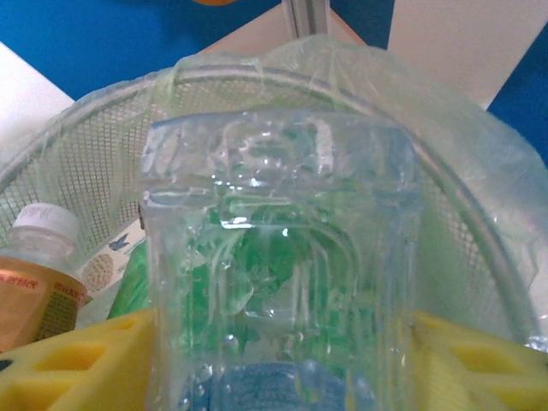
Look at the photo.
Estimate, in the real 3D scene, the distance from the spot at pixel (419, 337) to the spot at pixel (427, 190). (in cm) Just the number.
6.9

Which one is closer up, the spot at pixel (428, 84) or the spot at pixel (132, 397)?
spot at pixel (132, 397)

Of the two, the spot at pixel (129, 199) and the spot at pixel (61, 356), which one is farther back?
spot at pixel (129, 199)

Which is the more distant of the spot at pixel (419, 337) and the spot at pixel (193, 20)?
spot at pixel (193, 20)

Report the depth value at the spot at pixel (427, 190). (in cm) Just the number.
12.8

